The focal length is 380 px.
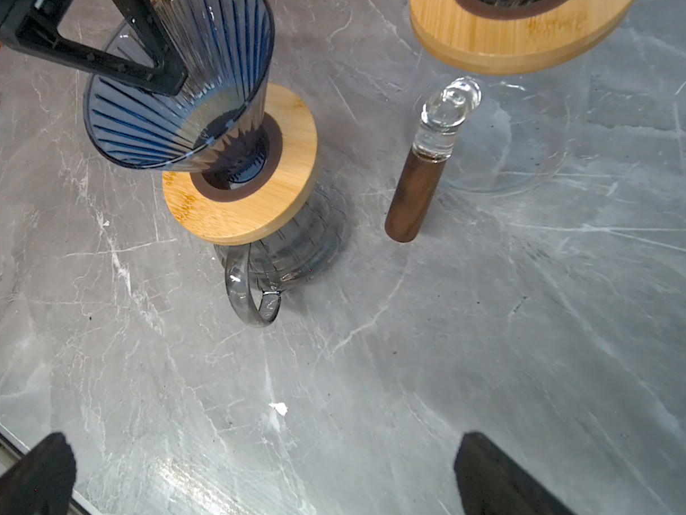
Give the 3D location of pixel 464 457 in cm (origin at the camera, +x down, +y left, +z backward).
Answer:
(4.5, -2.8, -10.3)

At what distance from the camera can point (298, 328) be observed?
0.289 m

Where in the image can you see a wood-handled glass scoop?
(415,193)

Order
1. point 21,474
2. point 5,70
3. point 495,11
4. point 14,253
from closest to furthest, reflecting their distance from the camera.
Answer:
1. point 21,474
2. point 495,11
3. point 14,253
4. point 5,70

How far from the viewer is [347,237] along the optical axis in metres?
0.305

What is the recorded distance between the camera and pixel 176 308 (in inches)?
12.20

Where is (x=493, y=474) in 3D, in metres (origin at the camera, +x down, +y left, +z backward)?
(0.043, -0.031, -0.092)

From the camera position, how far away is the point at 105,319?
1.044ft

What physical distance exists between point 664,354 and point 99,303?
41.0cm

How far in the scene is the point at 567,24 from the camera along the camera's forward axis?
185 mm

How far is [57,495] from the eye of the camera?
0.077 m

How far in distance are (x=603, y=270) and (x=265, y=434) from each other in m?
0.239

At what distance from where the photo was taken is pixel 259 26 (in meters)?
0.166

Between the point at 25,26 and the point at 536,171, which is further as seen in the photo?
the point at 536,171

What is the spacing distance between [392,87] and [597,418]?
26.0 centimetres

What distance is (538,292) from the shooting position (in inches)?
10.75

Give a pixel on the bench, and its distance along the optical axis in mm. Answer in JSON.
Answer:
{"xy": [562, 376], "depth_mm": 257}

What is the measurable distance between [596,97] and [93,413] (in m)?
0.452

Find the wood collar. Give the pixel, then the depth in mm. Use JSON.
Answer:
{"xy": [268, 201], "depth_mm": 202}

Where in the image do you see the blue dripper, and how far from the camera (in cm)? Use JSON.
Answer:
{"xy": [220, 41], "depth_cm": 18.5}

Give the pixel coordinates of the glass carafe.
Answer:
[303, 250]

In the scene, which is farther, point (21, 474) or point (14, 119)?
point (14, 119)
